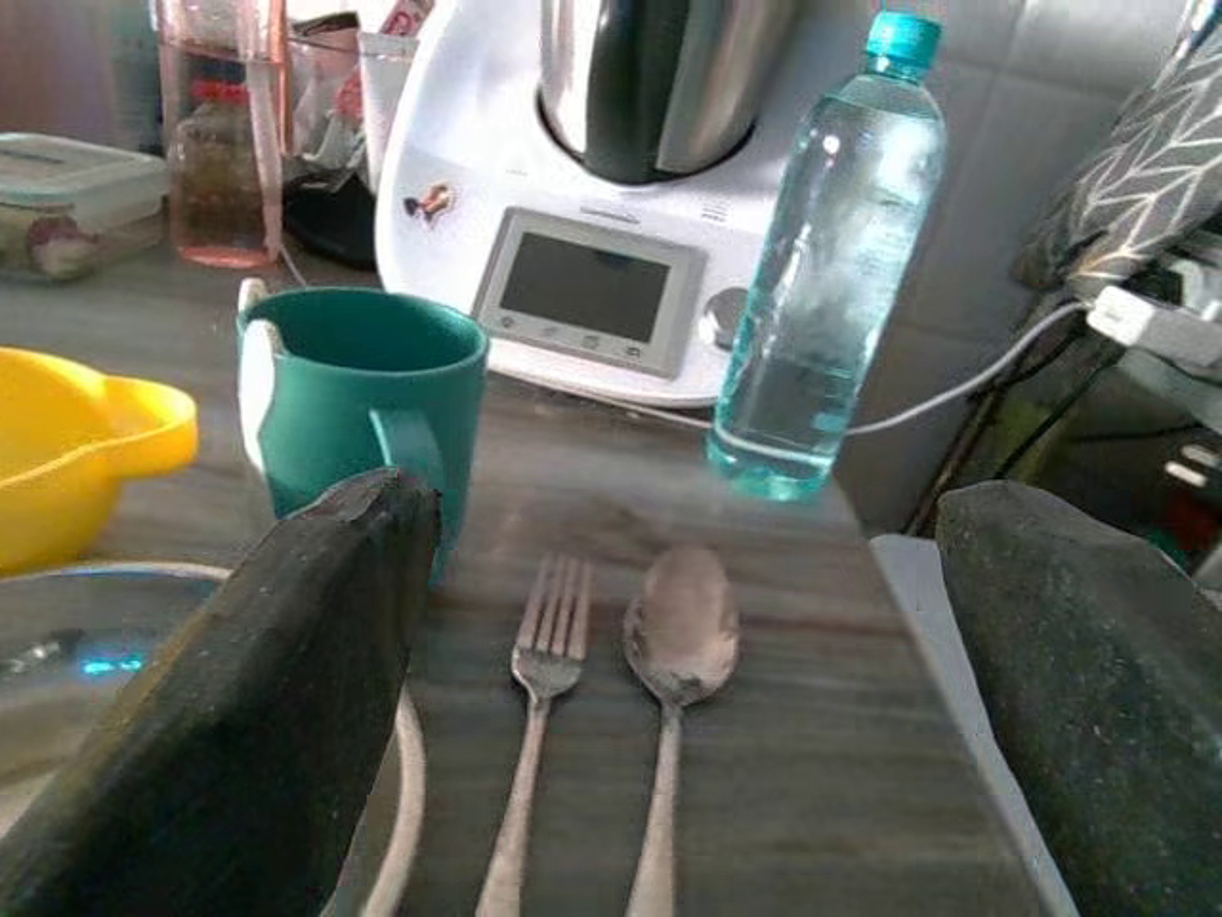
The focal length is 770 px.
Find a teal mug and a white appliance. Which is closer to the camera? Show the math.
Teal mug: at (358, 381), depth ≈ 21.9 cm
White appliance: at (499, 230), depth ≈ 46.5 cm
Compare the depths: 21.9 < 46.5
Answer: teal mug
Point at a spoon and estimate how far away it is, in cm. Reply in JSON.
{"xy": [680, 629], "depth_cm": 27.2}
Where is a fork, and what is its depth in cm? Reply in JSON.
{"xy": [548, 650], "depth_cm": 26.3}
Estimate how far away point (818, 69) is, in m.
0.500
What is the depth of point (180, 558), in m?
0.266
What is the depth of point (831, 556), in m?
0.366
